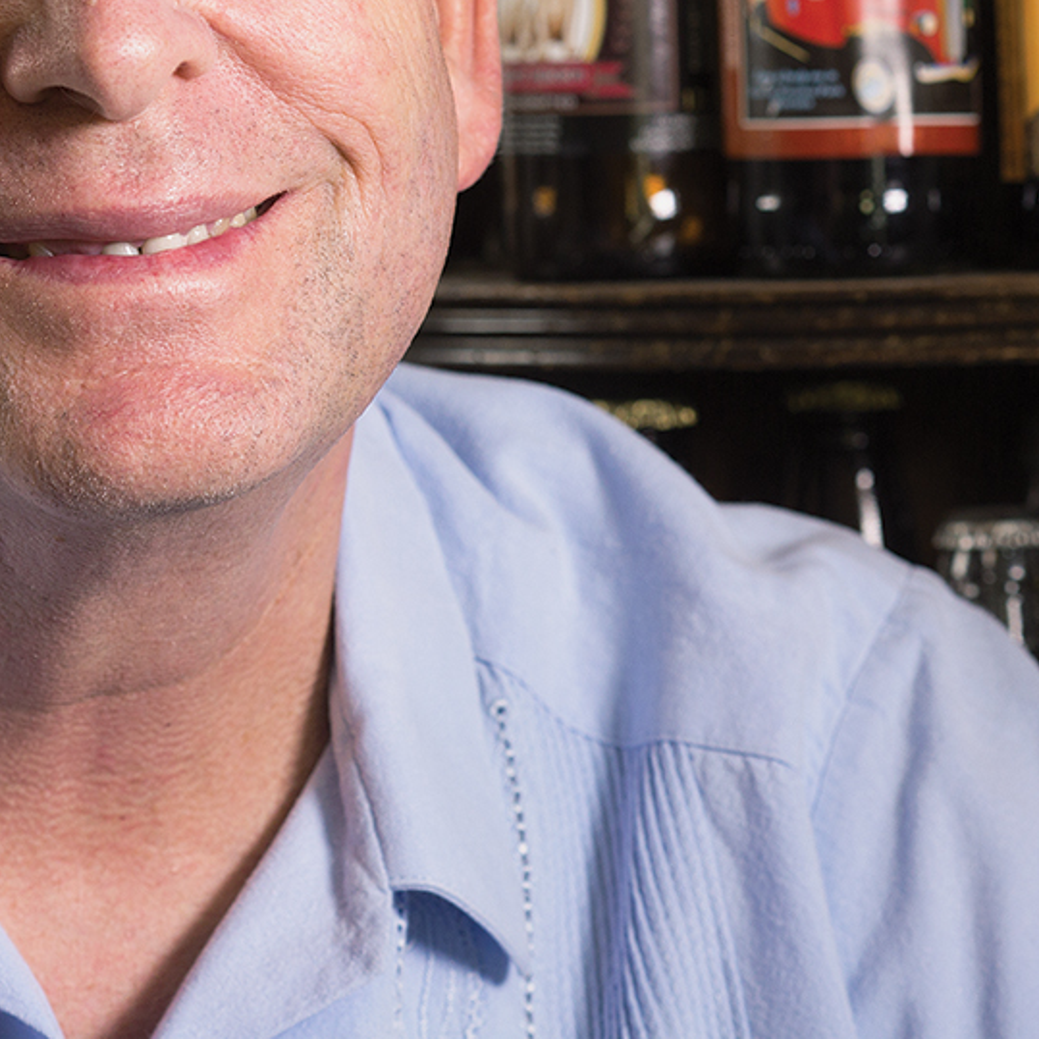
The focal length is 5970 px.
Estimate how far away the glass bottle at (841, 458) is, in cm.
145.0
